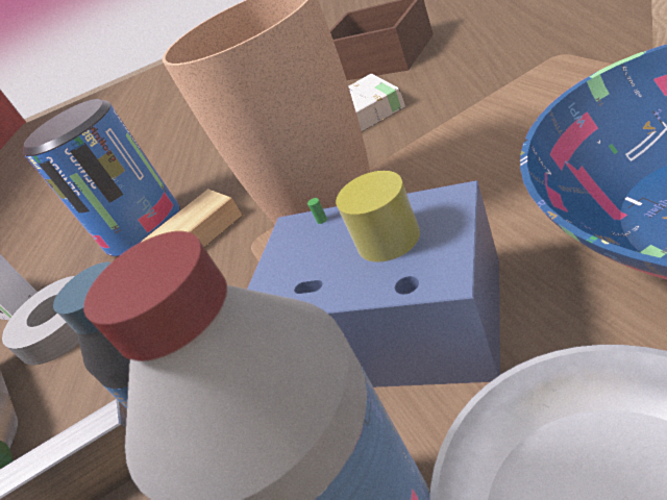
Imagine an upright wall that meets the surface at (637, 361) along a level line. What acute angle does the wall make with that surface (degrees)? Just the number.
9
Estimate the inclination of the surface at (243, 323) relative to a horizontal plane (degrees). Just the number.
55
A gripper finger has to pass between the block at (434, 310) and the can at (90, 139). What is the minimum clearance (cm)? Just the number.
18
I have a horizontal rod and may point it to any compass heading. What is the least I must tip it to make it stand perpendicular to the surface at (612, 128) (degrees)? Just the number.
41
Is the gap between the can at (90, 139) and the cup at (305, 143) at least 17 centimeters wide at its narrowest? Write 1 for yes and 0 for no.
0
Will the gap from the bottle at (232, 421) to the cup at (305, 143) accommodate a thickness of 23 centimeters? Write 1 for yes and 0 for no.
0
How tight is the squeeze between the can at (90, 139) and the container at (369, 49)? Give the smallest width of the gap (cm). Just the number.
21
